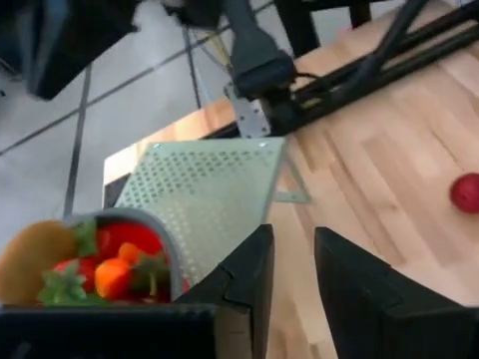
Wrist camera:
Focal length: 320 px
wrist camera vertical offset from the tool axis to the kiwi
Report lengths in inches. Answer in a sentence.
Shift 3.2 inches down to line up.
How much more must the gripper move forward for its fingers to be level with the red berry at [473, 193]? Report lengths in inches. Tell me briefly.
About 9.2 inches along the axis.
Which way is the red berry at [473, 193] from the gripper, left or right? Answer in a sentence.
The answer is right.
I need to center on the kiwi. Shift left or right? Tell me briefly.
left
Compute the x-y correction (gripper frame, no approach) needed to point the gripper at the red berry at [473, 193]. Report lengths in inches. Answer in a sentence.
It's 8.7 inches right and 3.1 inches down.
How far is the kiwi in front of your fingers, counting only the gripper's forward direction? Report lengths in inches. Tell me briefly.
Roughly 5.2 inches.
